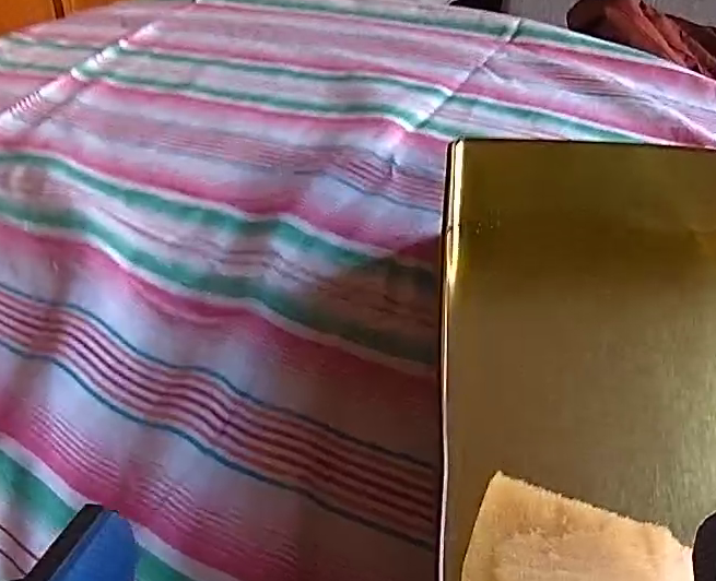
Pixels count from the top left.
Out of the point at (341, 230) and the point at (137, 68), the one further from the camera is the point at (137, 68).
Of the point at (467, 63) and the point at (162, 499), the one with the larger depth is the point at (467, 63).
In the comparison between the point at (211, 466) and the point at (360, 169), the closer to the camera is the point at (211, 466).
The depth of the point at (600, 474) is 23 cm.
